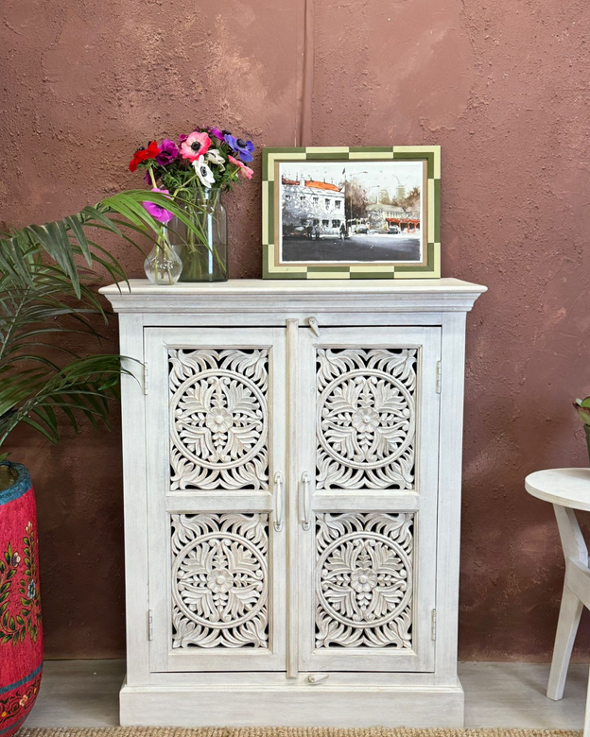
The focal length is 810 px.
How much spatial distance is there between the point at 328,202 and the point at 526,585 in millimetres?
1408

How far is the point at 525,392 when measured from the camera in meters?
2.61

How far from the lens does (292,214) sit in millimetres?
2482

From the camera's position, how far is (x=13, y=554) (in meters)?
2.05

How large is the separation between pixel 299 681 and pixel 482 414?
1006mm

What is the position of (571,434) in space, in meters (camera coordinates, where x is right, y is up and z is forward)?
(0.90, -0.21, 2.63)

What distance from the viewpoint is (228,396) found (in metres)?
2.21

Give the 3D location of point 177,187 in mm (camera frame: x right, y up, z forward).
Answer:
(-329, 505, 2261)

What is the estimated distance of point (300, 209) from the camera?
2.48 m

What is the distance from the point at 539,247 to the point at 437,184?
39cm

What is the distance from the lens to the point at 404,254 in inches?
98.0

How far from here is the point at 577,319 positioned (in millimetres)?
2592

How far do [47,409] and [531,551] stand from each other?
1617mm

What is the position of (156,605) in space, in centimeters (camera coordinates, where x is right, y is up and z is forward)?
(-39, -67, 226)

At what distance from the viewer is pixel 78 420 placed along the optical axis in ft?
8.51

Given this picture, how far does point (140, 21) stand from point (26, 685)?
1.93 m

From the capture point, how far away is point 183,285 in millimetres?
2192

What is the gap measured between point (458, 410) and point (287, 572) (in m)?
0.66
